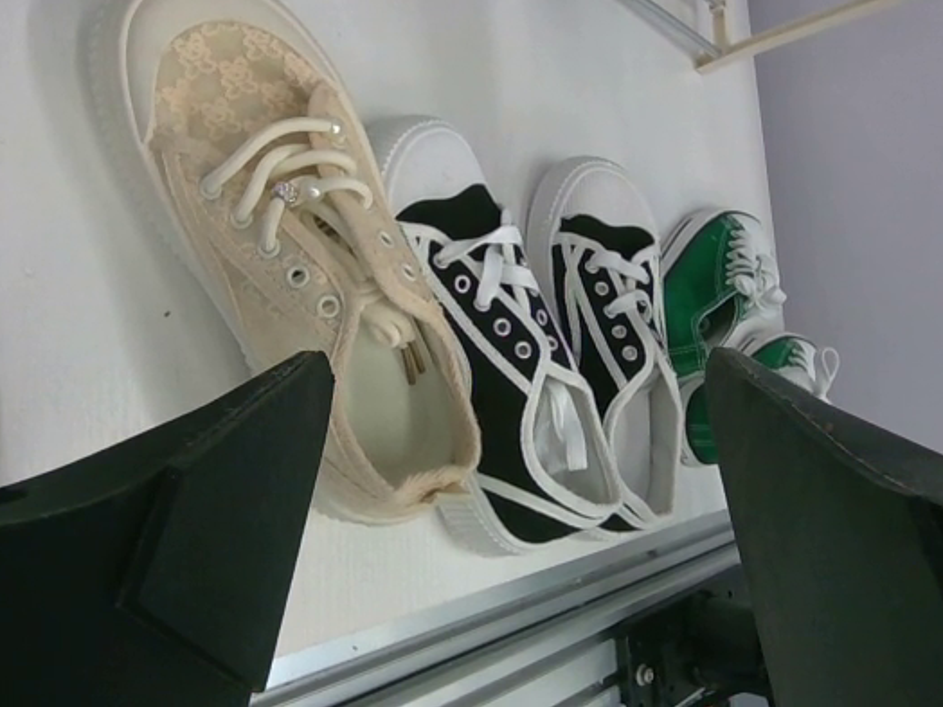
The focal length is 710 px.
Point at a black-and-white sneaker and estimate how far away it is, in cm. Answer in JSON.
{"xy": [544, 484], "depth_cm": 34.3}
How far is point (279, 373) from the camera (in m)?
0.126
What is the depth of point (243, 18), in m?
0.275
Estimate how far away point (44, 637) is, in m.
0.062
